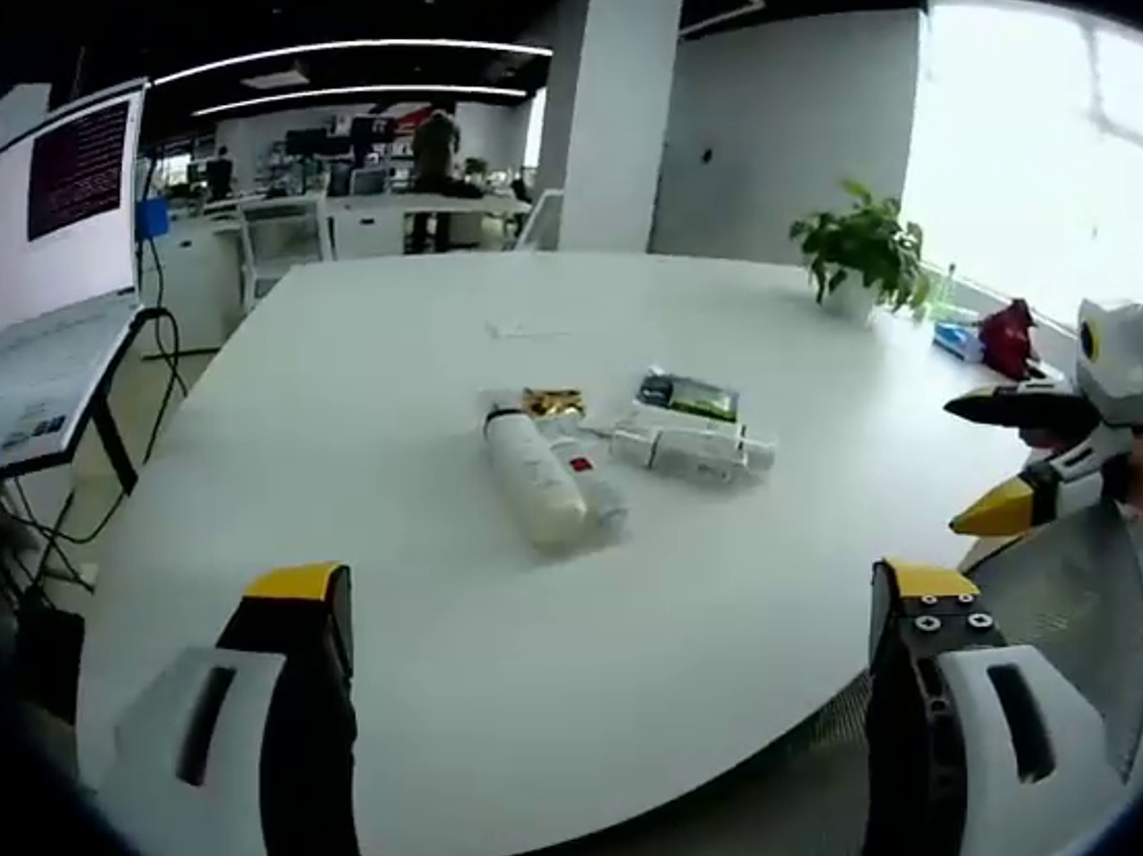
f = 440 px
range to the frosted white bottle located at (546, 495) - 290mm
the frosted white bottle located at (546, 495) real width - 48mm
